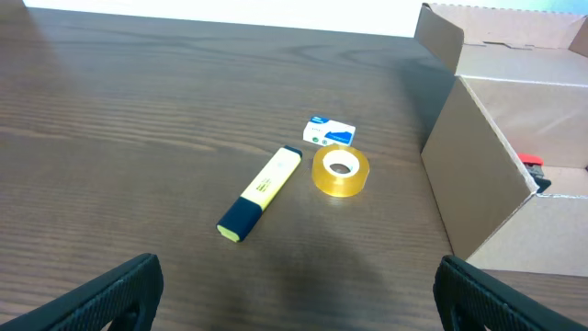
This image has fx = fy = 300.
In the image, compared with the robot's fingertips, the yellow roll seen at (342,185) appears higher.
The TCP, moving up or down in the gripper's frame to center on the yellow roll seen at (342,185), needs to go 6.8 centimetres down.
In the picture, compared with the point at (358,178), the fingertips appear lower.
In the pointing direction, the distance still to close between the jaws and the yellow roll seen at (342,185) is 17.4 centimetres.
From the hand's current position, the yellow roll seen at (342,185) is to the right.
